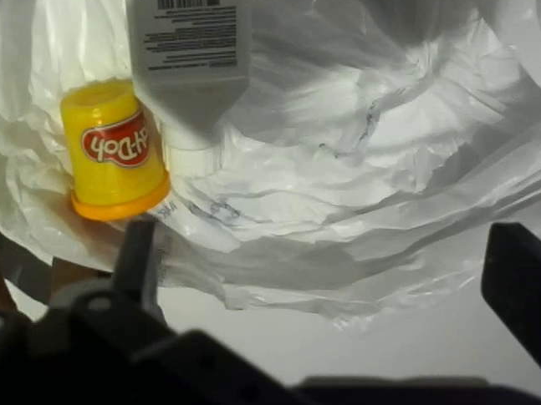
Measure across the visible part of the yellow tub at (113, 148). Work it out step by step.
Physical span: about 4.5 cm
Edges: (69, 157), (161, 144)
Span in pixels = sqrt((161 - 69)^2 + (157 - 144)^2) = 93 px
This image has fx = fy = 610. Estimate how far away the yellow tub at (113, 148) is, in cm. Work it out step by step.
Depth = focal length * physical span / span in pixels = 610 * 4.5 / 93 = 29.5 cm
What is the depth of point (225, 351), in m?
0.093
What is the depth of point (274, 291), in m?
0.352
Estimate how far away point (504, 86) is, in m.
0.339
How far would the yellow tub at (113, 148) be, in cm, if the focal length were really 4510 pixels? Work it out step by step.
Depth = focal length * physical span / span in pixels = 4510 * 4.5 / 93 = 218.2 cm
